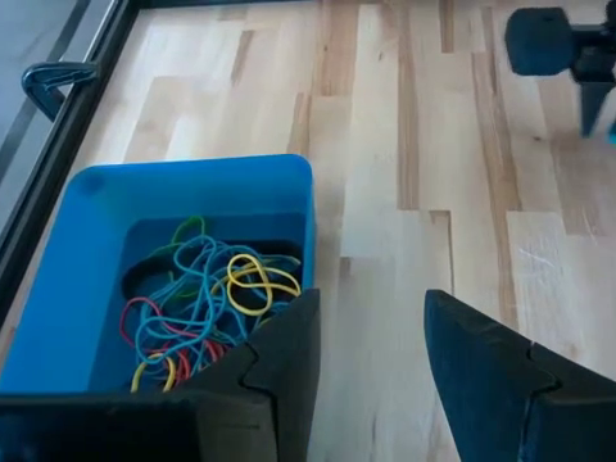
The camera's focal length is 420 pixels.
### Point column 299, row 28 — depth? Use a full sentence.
The distance from the camera to point column 299, row 28 is 46.4 centimetres.

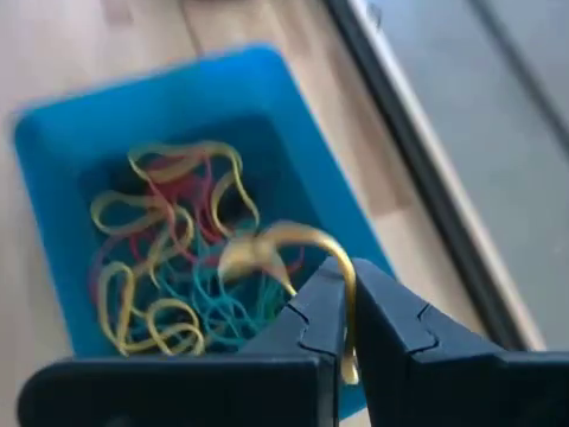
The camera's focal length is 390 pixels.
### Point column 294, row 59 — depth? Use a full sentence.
The distance from the camera to point column 294, row 59 is 37.0 centimetres.

